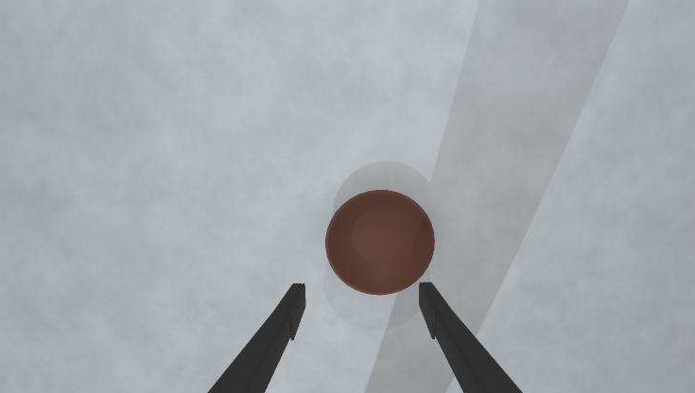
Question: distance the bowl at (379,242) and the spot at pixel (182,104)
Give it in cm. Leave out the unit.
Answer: 27.0

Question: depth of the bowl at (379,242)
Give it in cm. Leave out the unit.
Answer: 36.9

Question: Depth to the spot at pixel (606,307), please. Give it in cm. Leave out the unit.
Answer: 38.0

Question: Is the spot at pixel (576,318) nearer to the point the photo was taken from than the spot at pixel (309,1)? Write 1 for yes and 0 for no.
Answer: 0

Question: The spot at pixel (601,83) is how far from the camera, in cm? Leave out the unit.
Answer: 33.8

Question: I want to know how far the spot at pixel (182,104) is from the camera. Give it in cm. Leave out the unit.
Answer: 35.3

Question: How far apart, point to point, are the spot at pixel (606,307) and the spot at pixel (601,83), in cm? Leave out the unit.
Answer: 27.2

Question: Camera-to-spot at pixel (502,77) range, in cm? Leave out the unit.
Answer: 34.0

